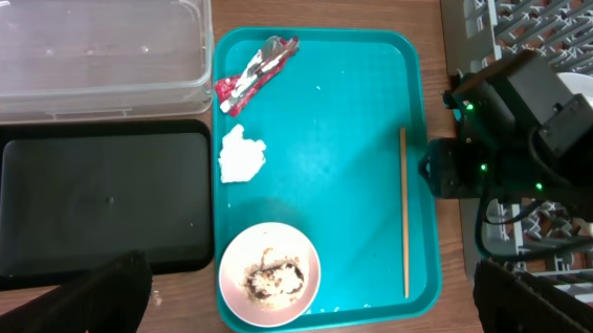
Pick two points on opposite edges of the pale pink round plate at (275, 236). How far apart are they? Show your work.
Real size ~ 12.1 cm
Edge pixels: (219, 275), (320, 275)
Size in pixels = 320 - 219 = 101 px
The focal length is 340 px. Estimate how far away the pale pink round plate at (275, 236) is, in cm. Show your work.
Distance from the camera = focal length * real size / size in pixels = 340 * 12.1 / 101 = 40.7 cm
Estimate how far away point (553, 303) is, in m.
0.067
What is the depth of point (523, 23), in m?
0.542
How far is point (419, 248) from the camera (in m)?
0.488
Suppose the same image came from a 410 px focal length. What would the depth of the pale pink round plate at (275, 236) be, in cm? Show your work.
Distance from the camera = focal length * real size / size in pixels = 410 * 12.1 / 101 = 49.1 cm
